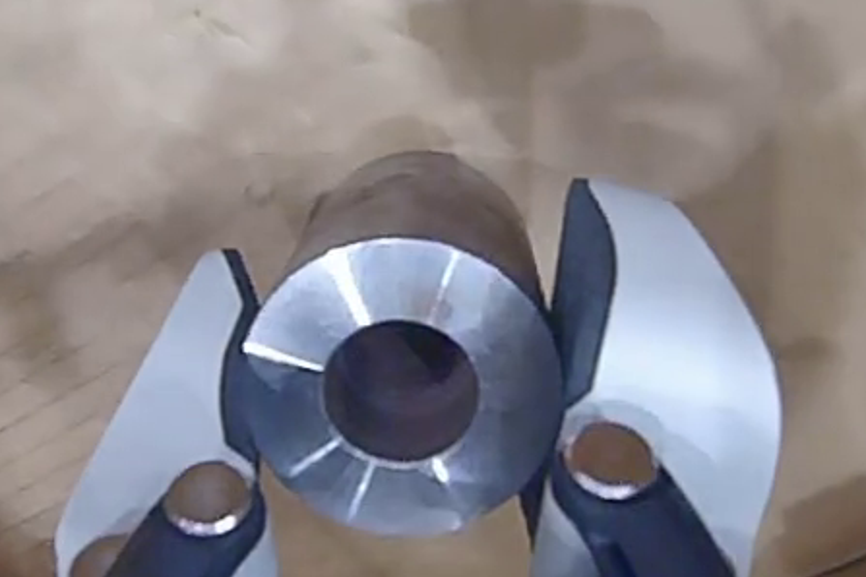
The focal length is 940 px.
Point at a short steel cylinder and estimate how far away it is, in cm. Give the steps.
Pixel: (405, 397)
Edges: (249, 386), (540, 313)
Size in pixels = sqrt((540 - 249)^2 + (386 - 313)^2) = 300 px
Actual size ≈ 3.4 cm
Depth = focal length * actual size / size in pixels = 940 * 3.4 / 300 = 10.7 cm
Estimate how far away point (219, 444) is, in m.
0.10
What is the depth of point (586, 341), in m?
0.10
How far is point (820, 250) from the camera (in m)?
0.17
